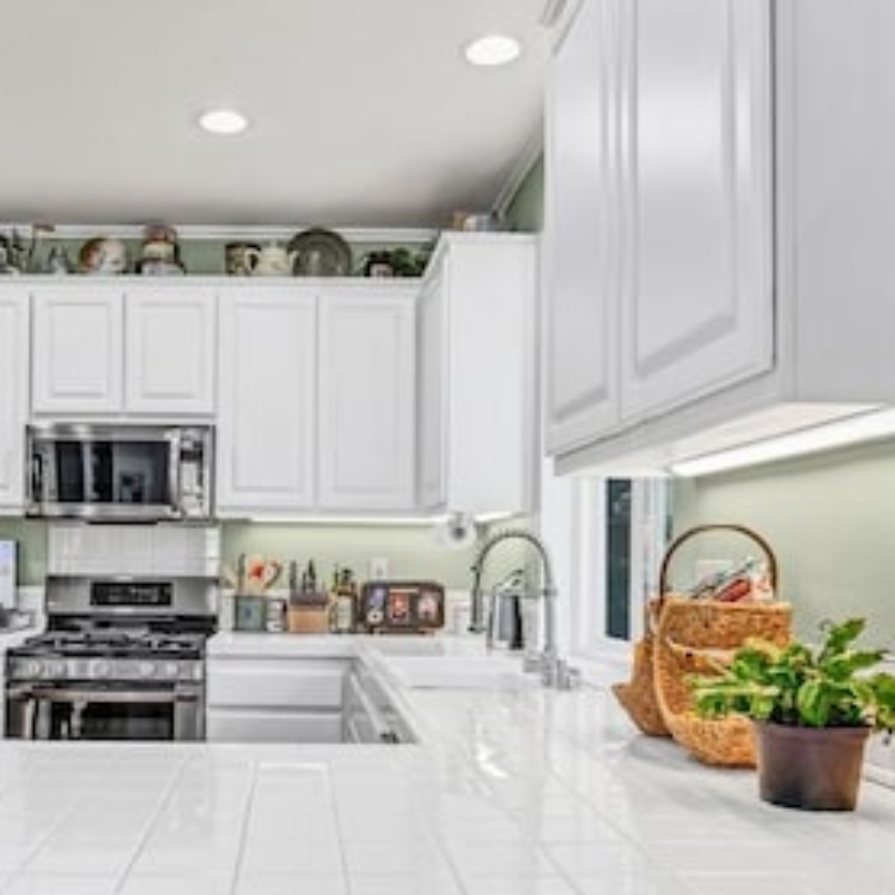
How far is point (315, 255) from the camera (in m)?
4.367
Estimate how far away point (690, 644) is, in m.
1.628
